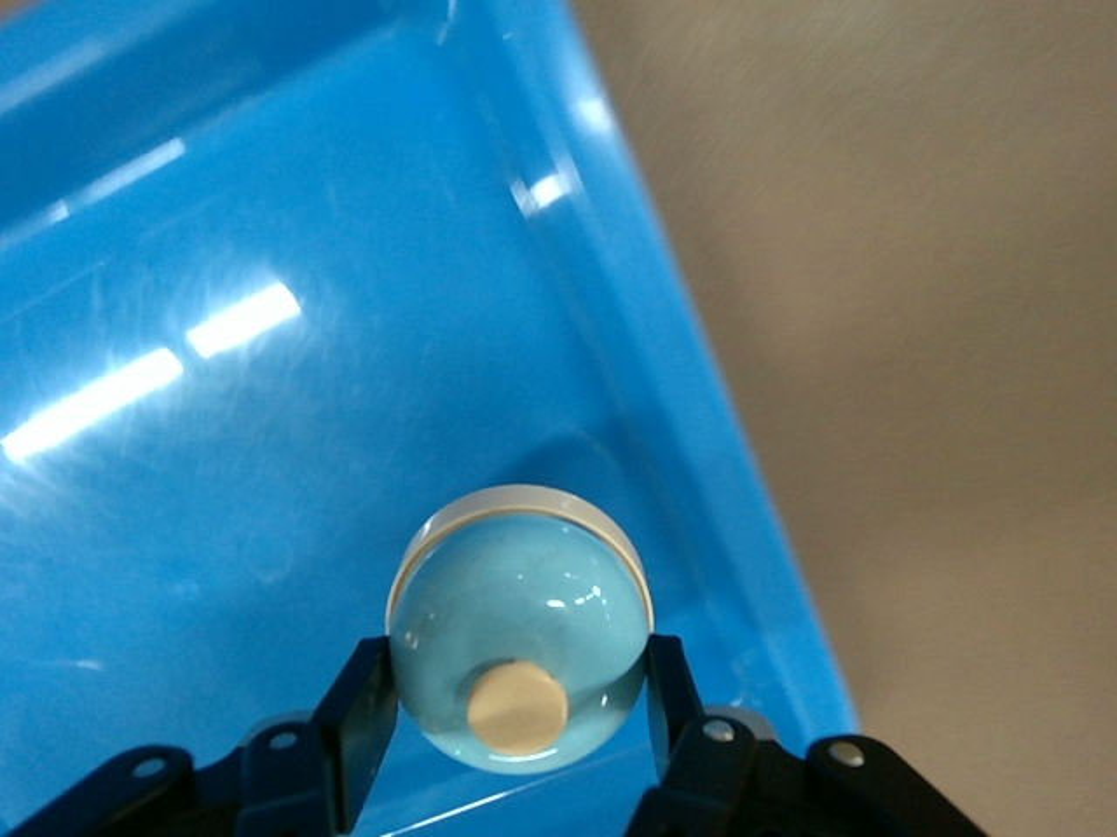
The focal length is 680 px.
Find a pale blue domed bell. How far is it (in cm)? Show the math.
Location: (519, 630)
Opposite edges: (496, 486), (547, 771)
Span in pixels = √((547 - 496)² + (771 - 486)²) = 290 px
Actual span ≈ 6.1 cm
Distance = focal length · actual span / span in pixels = 680 · 6.1 / 290 = 14.3 cm
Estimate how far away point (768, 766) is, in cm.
11.0
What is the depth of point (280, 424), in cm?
18.8
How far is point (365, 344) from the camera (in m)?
0.182
